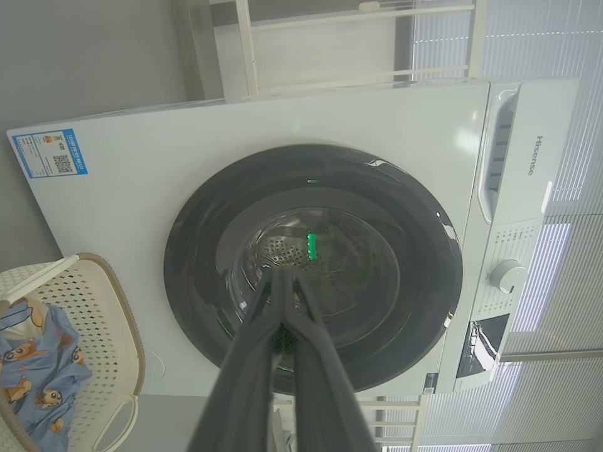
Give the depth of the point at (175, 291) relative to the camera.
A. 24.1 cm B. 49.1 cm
B
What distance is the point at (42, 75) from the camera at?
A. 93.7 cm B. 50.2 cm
B
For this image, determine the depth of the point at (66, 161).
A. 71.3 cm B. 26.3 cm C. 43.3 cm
C
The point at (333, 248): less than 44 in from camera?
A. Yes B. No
A
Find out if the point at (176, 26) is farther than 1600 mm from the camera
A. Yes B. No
B
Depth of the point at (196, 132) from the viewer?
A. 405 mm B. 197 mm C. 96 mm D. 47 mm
A
